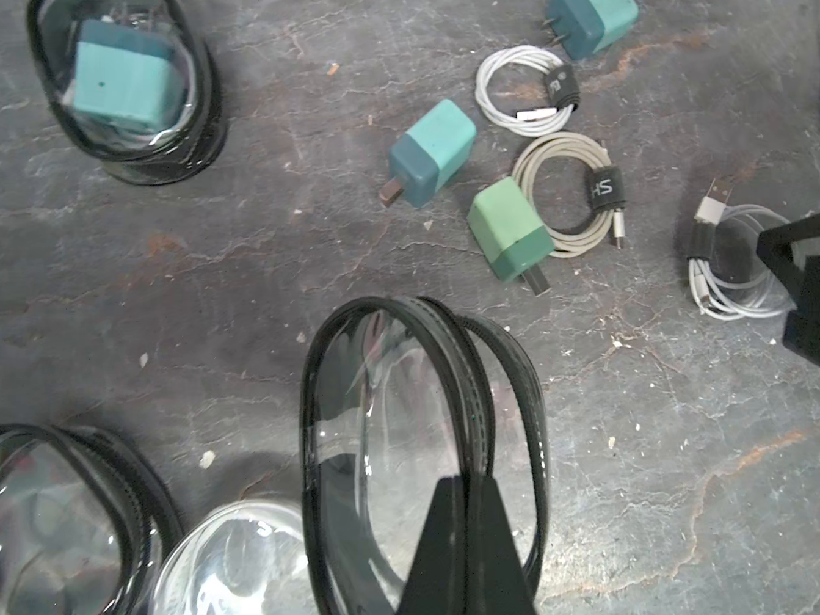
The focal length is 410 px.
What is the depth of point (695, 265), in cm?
26.8
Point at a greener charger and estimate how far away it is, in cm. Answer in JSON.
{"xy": [511, 229], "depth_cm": 21.7}
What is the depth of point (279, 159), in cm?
24.6
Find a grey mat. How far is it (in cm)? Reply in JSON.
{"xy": [695, 486], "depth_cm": 25.0}
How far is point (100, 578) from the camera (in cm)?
18.6
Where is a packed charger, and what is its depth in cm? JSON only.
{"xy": [123, 81], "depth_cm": 21.1}
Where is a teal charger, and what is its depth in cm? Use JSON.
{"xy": [431, 154], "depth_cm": 21.7}
